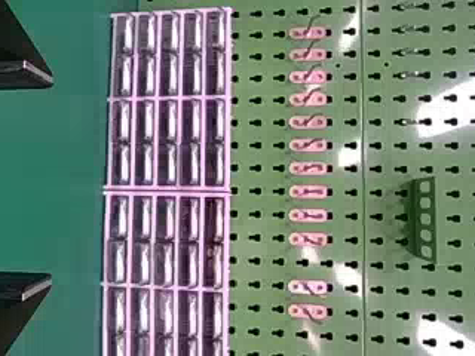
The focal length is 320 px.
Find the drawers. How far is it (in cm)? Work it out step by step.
Location: (168, 193)
Edge pixels: (105, 180), (228, 182)
Size in pixels = √((228 − 105)² + (182 − 180)²) = 123 px
True size ≈ 21.9 cm
Distance = focal length × true size ÷ size in pixels = 320 × 21.9 ÷ 123 = 57.0 cm
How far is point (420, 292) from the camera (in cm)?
63.5
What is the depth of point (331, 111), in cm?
68.0
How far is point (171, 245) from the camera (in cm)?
54.7
